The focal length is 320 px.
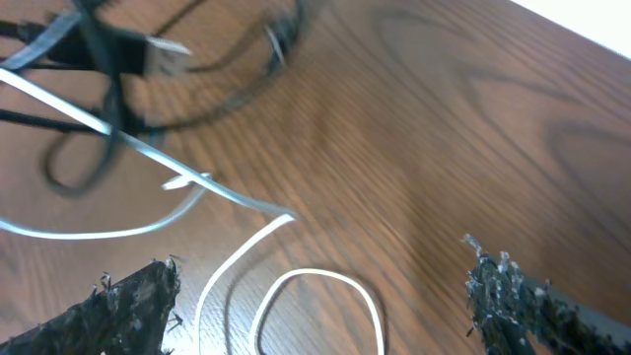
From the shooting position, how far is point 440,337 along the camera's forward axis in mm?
221

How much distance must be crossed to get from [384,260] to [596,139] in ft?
0.66

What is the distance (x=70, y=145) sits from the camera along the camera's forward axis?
1.115 ft

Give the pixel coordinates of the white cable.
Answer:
[319, 271]

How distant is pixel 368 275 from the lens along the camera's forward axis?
9.59 inches

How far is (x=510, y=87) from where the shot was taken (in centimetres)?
28.7

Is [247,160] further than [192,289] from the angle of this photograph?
Yes

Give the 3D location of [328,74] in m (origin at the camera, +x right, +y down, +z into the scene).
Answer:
(0.016, -0.102, 0.323)

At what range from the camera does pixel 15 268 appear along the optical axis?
0.29 meters

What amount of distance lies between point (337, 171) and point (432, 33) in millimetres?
178

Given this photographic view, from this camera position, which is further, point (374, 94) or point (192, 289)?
point (374, 94)

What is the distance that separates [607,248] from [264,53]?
0.34m

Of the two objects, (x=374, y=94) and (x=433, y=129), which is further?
(x=374, y=94)

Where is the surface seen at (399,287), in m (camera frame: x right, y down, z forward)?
(0.065, 0.083, 0.237)

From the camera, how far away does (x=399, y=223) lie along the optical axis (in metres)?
0.26

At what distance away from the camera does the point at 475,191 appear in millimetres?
256

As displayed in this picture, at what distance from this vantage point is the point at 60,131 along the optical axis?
0.35 m

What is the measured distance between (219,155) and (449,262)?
0.22 m
